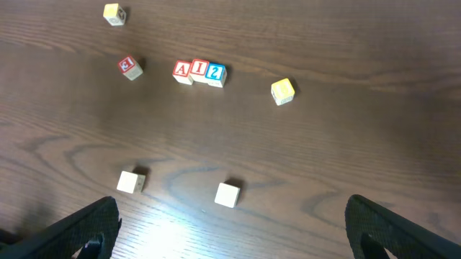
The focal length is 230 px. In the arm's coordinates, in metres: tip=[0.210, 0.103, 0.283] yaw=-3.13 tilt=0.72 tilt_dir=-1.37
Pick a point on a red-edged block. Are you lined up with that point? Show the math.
Red-edged block: pixel (181, 71)
Going straight down, the gripper lands at: (257, 200)
Error right in the image ~ -0.128 m
Error up in the image ~ 0.221 m
Image right, in the arm's axes = (cos(yaw), sin(yaw)) = (cos(-3.13), sin(-3.13)) = (-1.000, -0.012)
Image up, in the arm's axes = (-sin(yaw), cos(yaw)) = (0.012, -1.000)
Move = error right * image right + error up * image up = -0.128 * (-1.000, -0.012) + 0.221 * (0.012, -1.000) = (0.131, -0.219) m
Target = tip + move = (0.210, 0.103) + (0.131, -0.219) = (0.341, -0.116) m
Distance to move = sqrt(0.131**2 + (-0.219)**2) = 0.255 m
Lined up (within 0.02 m)? 0.255 >= 0.02, so no
